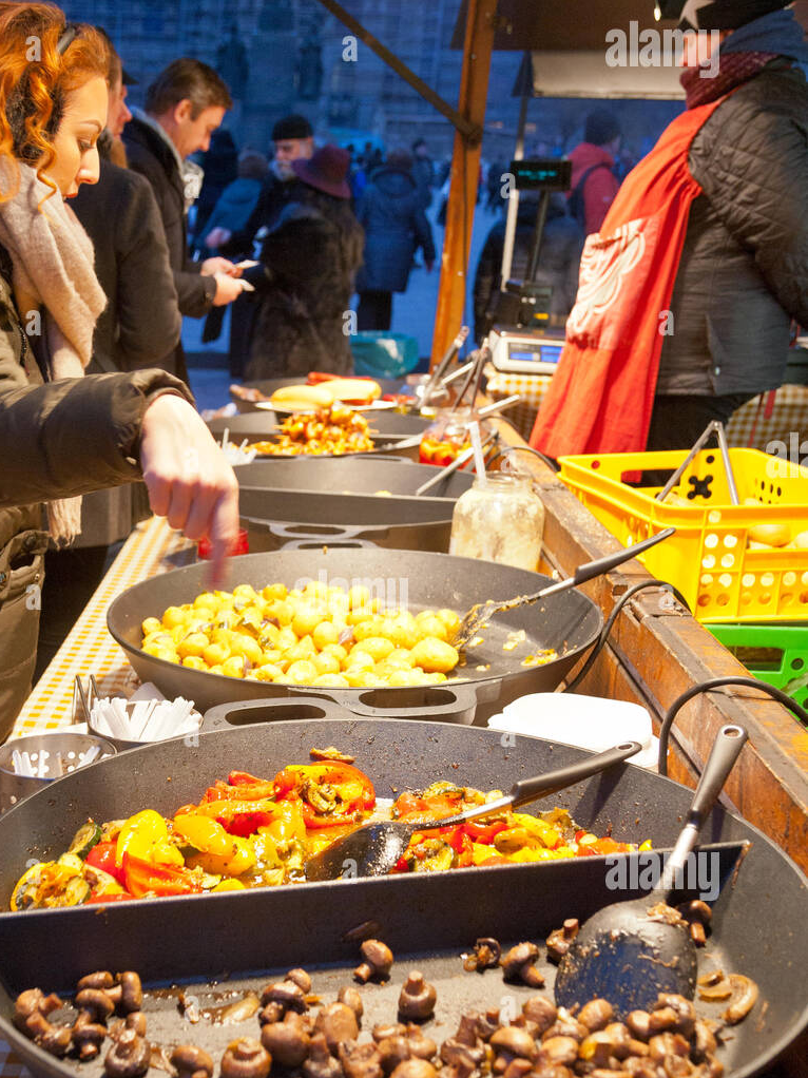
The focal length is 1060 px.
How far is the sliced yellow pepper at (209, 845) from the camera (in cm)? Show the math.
Opposite edges: (173, 818), (249, 869)
True size ~ 11.1 cm
Size in the image = sqrt((249 - 173)**2 + (869 - 818)**2) = 92 px
Depth = focal length * true size / size in the image = 1060 * 11.1 / 92 = 127.9 cm
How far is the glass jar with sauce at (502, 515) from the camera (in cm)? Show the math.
Opposite edges: (497, 472), (497, 563)
True size ~ 20.9 cm
Size in the image = 563 - 472 = 91 px
Depth = focal length * true size / size in the image = 1060 * 20.9 / 91 = 243.5 cm
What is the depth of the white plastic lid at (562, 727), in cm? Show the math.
Opposite edges: (489, 718), (658, 759)
True size ~ 26.5 cm
Size in the image = sqrt((658 - 489)**2 + (759 - 718)**2) = 174 px
Depth = focal length * true size / size in the image = 1060 * 26.5 / 174 = 161.4 cm
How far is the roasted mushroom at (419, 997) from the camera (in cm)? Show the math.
Opposite edges: (417, 970), (417, 1024)
True size ~ 5.3 cm
Size in the image = 1024 - 970 = 54 px
Depth = focal length * true size / size in the image = 1060 * 5.3 / 54 = 104.0 cm
